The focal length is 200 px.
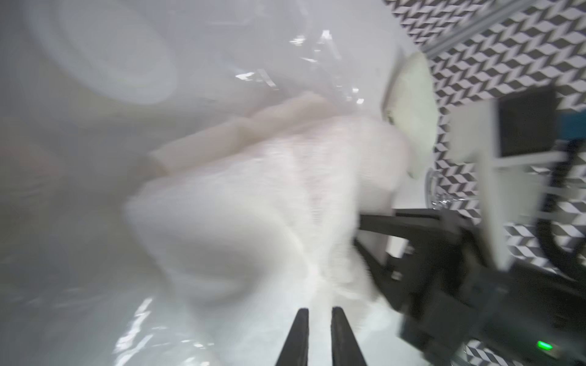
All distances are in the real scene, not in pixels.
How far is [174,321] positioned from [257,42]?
0.217 metres

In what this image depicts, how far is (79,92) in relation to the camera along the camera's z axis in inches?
4.16

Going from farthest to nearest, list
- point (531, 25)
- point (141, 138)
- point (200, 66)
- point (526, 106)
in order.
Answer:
point (531, 25) → point (200, 66) → point (141, 138) → point (526, 106)

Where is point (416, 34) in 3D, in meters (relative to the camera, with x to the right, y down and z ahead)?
(0.309, -0.403, 0.566)

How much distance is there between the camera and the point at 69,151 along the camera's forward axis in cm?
10.1

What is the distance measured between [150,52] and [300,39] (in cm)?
16.4

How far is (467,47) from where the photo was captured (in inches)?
22.10

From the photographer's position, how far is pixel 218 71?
160 millimetres

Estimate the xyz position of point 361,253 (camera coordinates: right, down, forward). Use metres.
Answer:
(0.045, 0.046, 0.160)

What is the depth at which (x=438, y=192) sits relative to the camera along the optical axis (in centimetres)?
58.9

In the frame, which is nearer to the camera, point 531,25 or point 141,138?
point 141,138

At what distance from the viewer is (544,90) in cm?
9.7

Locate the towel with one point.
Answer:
[253,206]

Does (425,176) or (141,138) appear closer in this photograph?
(141,138)

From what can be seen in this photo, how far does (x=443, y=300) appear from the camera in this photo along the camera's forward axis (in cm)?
11.1

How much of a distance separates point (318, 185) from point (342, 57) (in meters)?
0.261

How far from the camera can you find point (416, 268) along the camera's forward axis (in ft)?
0.432
